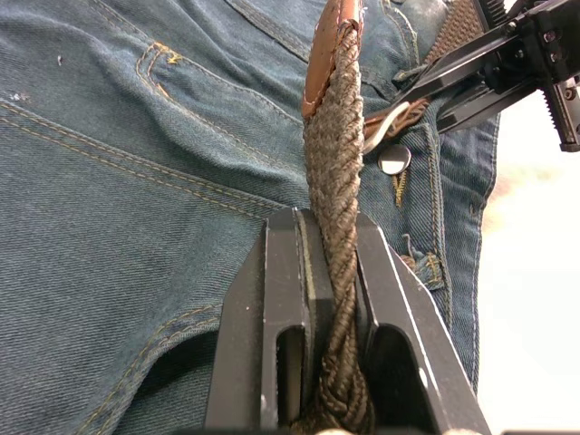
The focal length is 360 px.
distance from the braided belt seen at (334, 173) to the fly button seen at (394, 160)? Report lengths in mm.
roughly 143 mm

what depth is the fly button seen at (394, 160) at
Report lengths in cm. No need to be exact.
roughly 20 cm

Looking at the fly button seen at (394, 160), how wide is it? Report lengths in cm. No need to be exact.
roughly 2 cm

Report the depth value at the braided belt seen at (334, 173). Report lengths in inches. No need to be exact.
roughly 3 in

